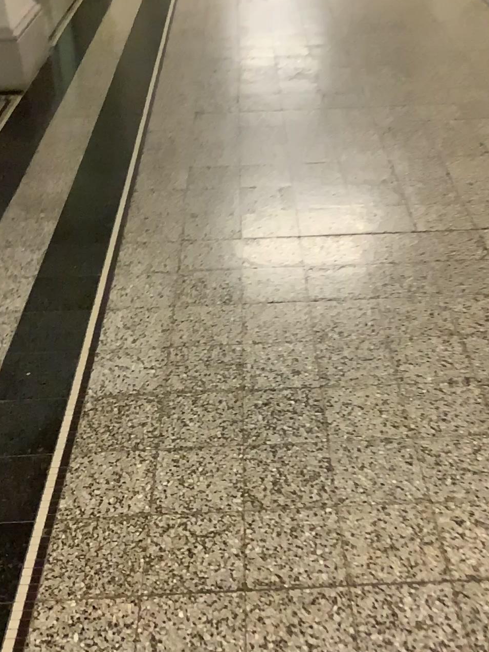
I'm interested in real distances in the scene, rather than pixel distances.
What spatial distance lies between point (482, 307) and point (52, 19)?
3701mm

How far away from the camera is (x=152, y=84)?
395cm

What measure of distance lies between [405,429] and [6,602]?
94cm

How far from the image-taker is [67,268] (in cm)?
255

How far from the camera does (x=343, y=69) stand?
13.3 feet

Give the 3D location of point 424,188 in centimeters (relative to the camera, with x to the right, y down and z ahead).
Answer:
(66, -51, 295)

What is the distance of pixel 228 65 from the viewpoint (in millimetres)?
4155

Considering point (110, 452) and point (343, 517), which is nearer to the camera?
point (343, 517)

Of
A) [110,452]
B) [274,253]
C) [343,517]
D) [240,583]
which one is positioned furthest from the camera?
[274,253]

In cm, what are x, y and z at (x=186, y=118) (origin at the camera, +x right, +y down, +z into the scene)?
(-25, -91, 356)

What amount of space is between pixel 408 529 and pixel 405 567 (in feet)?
0.33

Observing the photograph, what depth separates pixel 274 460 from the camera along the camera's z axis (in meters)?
1.85

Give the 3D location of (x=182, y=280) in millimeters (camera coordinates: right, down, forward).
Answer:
(-188, -140, 2485)

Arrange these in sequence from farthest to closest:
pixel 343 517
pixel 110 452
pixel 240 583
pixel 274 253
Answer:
1. pixel 274 253
2. pixel 110 452
3. pixel 343 517
4. pixel 240 583

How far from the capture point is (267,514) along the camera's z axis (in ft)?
5.65

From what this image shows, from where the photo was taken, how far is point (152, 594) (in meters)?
1.56

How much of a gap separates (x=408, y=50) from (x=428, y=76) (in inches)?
17.5

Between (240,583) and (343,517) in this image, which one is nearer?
(240,583)

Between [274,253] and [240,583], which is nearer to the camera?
[240,583]

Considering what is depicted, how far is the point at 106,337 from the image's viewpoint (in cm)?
226

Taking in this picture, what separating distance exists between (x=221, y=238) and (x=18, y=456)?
1091 mm

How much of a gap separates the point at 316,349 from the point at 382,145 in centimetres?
139

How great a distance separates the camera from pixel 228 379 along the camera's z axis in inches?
82.3
